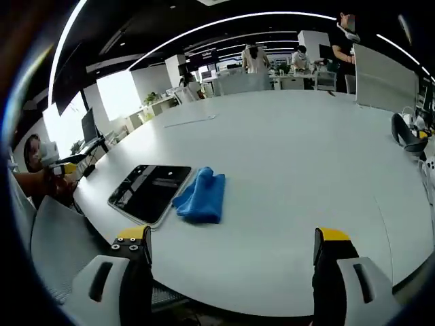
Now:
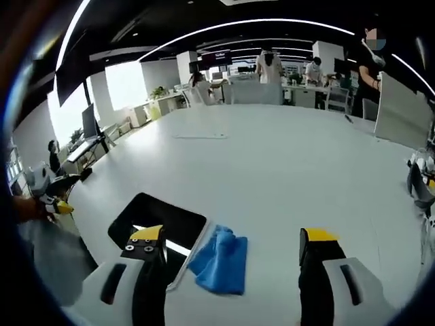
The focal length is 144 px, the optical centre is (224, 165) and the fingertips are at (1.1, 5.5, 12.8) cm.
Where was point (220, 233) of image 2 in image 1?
[200, 170]
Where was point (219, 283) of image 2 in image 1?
[195, 208]
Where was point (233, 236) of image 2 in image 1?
[211, 171]
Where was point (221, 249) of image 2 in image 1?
[199, 180]
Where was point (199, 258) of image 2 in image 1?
[182, 195]
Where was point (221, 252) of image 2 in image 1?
[199, 182]
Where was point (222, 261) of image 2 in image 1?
[200, 190]
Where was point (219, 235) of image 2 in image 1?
[199, 172]
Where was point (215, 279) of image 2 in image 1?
[192, 204]
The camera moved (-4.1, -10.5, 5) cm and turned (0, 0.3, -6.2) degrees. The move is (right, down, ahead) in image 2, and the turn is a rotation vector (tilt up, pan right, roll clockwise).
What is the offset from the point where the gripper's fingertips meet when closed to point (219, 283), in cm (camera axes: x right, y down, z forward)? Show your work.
In image 1: (195, 208)
Lens distortion: too large to triangulate
Depth: about 15.0 cm
Right of the camera: about -0.8 cm
Down from the camera: about 16.5 cm
From the fingertips = (right, down, depth) - fingertips = (-0.8, 16.5, 15.0) - (1.1, 5.5, 12.8) = (-1.9, 11.0, 2.2) cm
Between the fingers? no
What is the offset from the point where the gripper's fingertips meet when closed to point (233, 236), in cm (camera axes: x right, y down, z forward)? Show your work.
In image 1: (211, 171)
Lens distortion: too large to triangulate
Depth: about 21.5 cm
Right of the camera: about 1.4 cm
Down from the camera: about 11.7 cm
From the fingertips = (right, down, depth) - fingertips = (1.4, 11.7, 21.5) - (1.1, 5.5, 12.8) = (0.3, 6.2, 8.7) cm
Between the fingers? no
